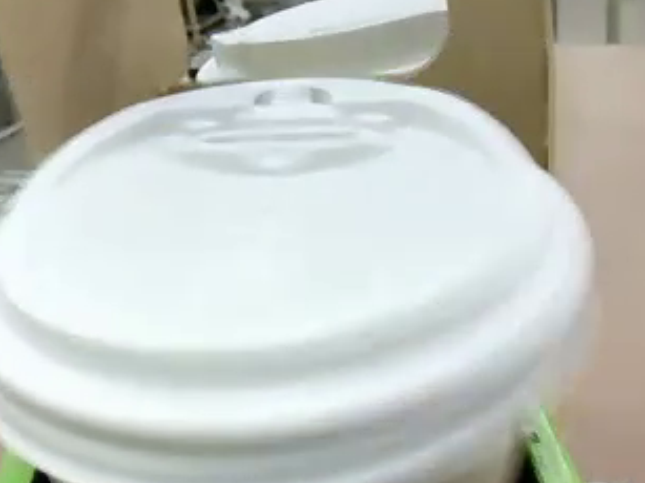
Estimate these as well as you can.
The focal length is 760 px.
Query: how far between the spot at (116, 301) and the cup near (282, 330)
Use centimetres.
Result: That's roughly 1.6 cm.
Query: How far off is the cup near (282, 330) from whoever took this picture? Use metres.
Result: Approximately 0.067 m.
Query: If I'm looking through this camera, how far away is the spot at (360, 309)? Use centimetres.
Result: Close to 6.8 cm.
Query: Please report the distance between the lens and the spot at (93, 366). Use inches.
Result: It's 2.6 in away.
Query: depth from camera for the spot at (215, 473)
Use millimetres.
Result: Estimated at 67 mm.
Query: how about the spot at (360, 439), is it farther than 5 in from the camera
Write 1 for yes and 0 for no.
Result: 0
